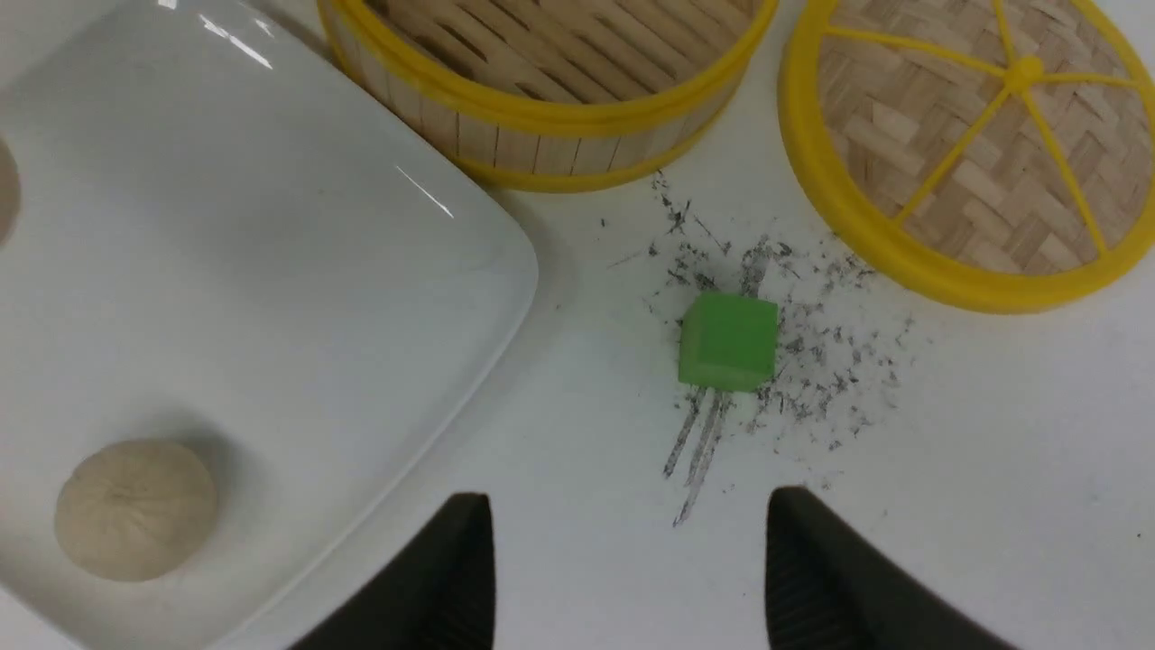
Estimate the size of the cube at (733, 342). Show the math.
Physical size ≈ 4.3 cm
Opposite edges: (681, 337), (776, 347)
Apparent size = √((776 - 681)² + (347 - 337)²) = 96 px
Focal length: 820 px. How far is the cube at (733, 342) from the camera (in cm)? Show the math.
Distance = focal length · physical size / apparent size = 820 · 4.3 / 96 = 36.7 cm
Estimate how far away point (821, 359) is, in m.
0.400
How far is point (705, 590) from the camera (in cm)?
35.6
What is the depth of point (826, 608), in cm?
9.1
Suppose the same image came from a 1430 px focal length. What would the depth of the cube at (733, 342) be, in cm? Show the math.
Distance = focal length · physical size / apparent size = 1430 · 4.3 / 96 = 64.1 cm
